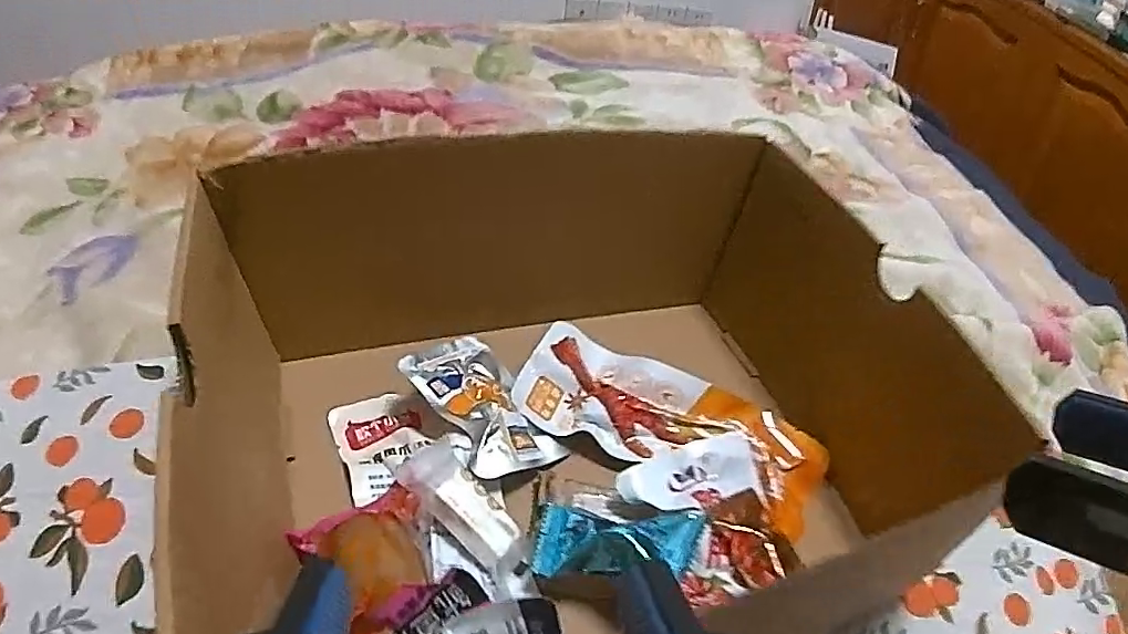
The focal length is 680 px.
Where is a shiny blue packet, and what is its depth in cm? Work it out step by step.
Location: (571, 539)
Opposite edges: (534, 539), (696, 547)
Apparent size = sqrt((696 - 534)^2 + (547 - 539)^2) = 162 px
Real size ≈ 6.6 cm
Depth = focal length * real size / apparent size = 680 * 6.6 / 162 = 27.7 cm
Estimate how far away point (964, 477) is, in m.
0.24
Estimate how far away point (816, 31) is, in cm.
146.8
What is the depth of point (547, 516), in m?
0.28
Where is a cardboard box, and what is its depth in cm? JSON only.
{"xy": [694, 249], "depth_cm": 39.1}
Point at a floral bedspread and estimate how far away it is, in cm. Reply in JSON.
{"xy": [11, 245], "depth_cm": 46.2}
